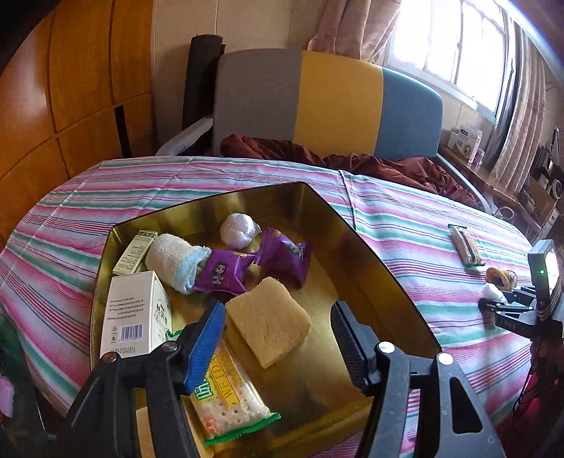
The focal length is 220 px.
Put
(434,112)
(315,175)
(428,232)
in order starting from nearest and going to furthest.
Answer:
(428,232)
(315,175)
(434,112)

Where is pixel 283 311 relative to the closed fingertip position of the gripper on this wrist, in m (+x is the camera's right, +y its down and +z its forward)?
(0.005, 0.017, 0.037)

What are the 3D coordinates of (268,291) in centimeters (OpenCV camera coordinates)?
(-0.8, 3.9, 18.1)

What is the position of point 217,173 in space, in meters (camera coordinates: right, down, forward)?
(-0.119, -0.142, 0.401)

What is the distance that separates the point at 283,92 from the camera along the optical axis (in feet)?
2.456

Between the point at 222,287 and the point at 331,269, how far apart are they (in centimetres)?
12.7

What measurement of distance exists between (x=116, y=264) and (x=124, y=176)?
0.333 meters

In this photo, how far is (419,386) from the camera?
0.058 metres

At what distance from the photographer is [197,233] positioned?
11.02 inches

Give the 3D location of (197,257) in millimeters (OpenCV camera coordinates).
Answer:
(-81, 12, 210)

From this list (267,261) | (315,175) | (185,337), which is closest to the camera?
(185,337)

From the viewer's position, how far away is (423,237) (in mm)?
312

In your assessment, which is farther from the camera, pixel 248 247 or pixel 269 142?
pixel 269 142

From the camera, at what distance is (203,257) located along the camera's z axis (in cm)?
21.6

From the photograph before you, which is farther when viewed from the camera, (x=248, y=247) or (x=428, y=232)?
(x=428, y=232)

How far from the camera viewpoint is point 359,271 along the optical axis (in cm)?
22.5

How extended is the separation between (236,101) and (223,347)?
0.957 meters

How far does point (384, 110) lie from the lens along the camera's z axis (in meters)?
0.740

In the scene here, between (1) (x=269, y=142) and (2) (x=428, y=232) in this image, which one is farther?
(1) (x=269, y=142)

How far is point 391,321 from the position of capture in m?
0.187

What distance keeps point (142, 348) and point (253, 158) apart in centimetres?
46.8

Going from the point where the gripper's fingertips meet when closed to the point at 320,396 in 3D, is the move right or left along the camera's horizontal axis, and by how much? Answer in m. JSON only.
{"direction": "right", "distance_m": 0.038}

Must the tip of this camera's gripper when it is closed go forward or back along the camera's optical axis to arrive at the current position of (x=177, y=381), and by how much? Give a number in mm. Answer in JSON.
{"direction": "back", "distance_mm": 72}

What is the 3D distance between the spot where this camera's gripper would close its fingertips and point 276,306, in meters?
0.042

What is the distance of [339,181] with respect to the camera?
406mm

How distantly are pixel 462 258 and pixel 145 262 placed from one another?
1.616 ft

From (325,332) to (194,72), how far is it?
115.7cm
